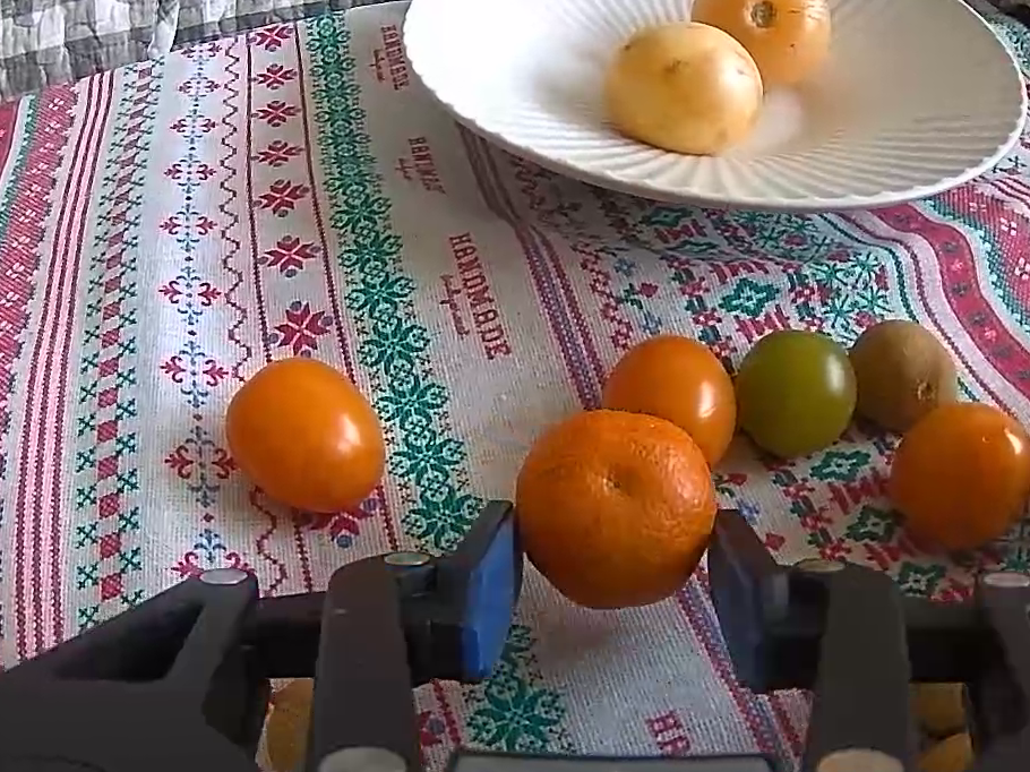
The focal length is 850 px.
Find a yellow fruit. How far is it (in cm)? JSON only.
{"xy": [684, 85], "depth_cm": 24.8}
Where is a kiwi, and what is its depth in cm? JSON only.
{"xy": [904, 372], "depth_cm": 19.8}
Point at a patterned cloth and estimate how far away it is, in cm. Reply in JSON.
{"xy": [71, 293], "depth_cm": 22.2}
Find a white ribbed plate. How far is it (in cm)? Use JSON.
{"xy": [524, 42], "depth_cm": 29.0}
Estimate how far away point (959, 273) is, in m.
0.240
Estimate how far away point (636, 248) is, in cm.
23.6
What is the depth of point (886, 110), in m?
0.279
